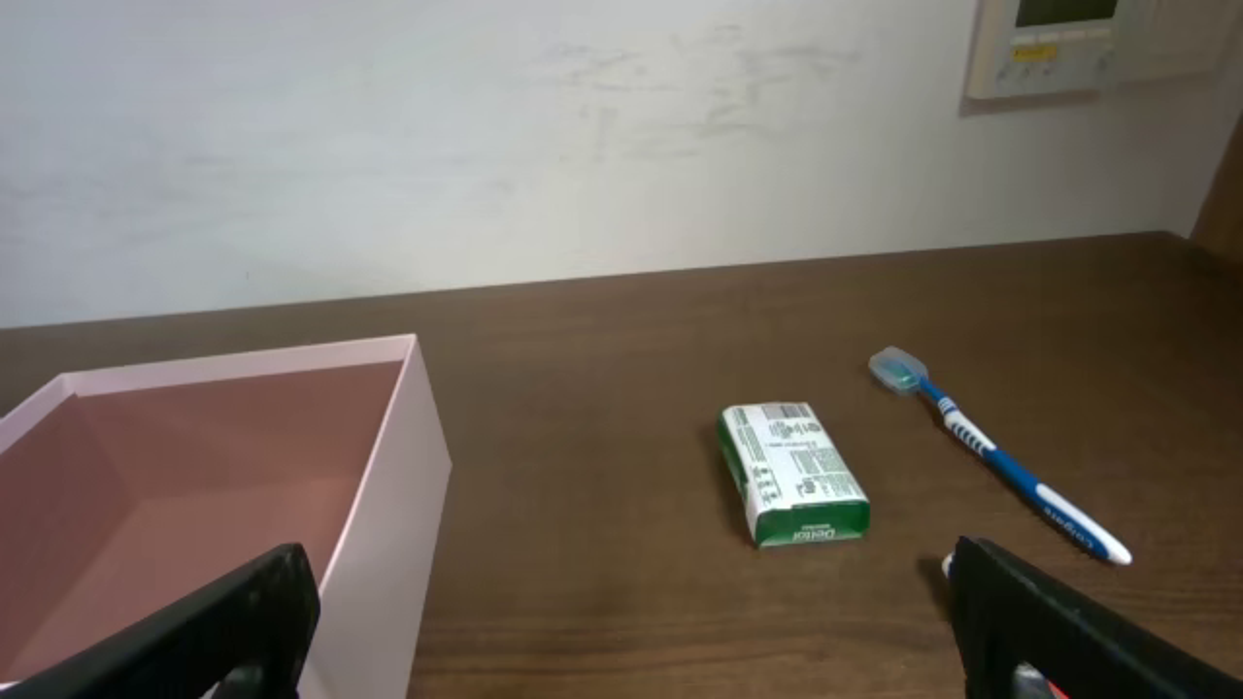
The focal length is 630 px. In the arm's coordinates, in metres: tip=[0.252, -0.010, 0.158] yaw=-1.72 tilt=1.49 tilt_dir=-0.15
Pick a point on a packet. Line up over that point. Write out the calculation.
Packet: pixel (793, 470)
Going straight down, the gripper lands: below the image
Error right in the image ≈ 0.079 m
Error up in the image ≈ 0.184 m
Image right, in the arm's axes = (cos(yaw), sin(yaw)) = (cos(-1.72), sin(-1.72)) = (-0.149, -0.989)
Image up, in the arm's axes = (-sin(yaw), cos(yaw)) = (0.989, -0.149)
Move = error right × image right + error up × image up = 0.079 × (-0.149, -0.989) + 0.184 × (0.989, -0.149) = (0.170, -0.106) m
New position = tip + move = (0.252, -0.010) + (0.170, -0.106) = (0.422, -0.116) m
Distance to move = √(0.170² + (-0.106)²) = 0.200 m
Lined up before the move (within 0.02 m)? 0.200 ≥ 0.02, so no
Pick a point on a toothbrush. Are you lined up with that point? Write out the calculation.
Toothbrush: pixel (1001, 463)
Going straight down, the gripper lands: below the image
Error right in the image ≈ 0.196 m
Error up in the image ≈ 0.200 m
Image right, in the arm's axes = (cos(yaw), sin(yaw)) = (cos(-1.72), sin(-1.72)) = (-0.149, -0.989)
Image up, in the arm's axes = (-sin(yaw), cos(yaw)) = (0.989, -0.149)
Move = error right × image right + error up × image up = 0.196 × (-0.149, -0.989) + 0.200 × (0.989, -0.149) = (0.169, -0.224) m
New position = tip + move = (0.252, -0.010) + (0.169, -0.224) = (0.421, -0.234) m
Distance to move = √(0.169² + (-0.224)²) = 0.281 m
Lined up (within 0.02 m)? 0.281 ≥ 0.02, so no
